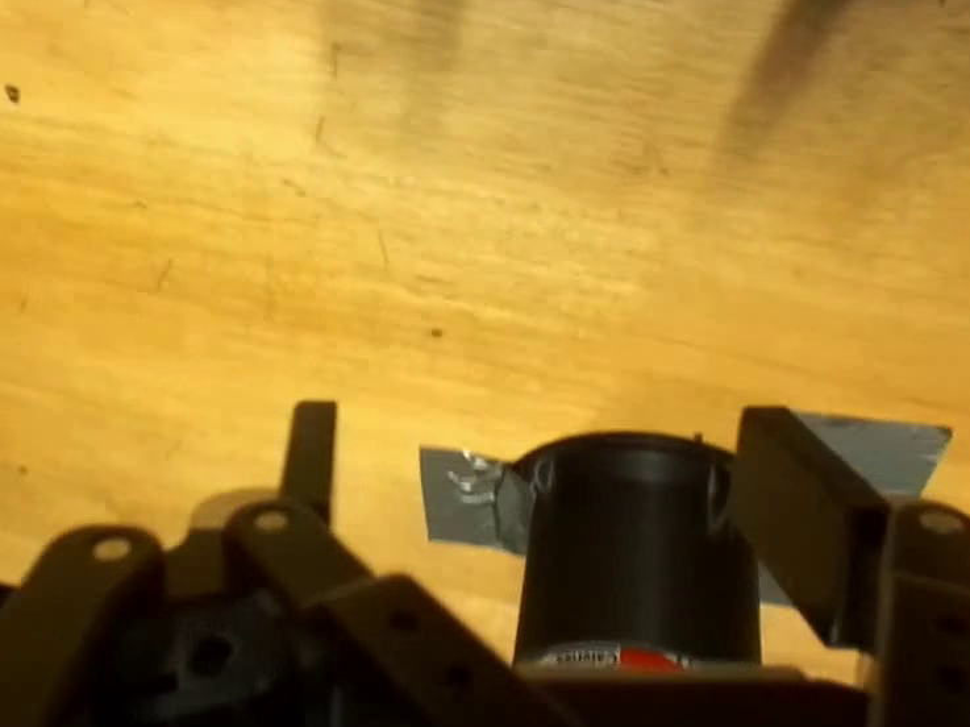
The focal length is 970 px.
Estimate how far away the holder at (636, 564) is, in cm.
31.6
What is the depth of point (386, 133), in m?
0.250
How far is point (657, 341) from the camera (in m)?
0.290
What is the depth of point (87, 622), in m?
0.100
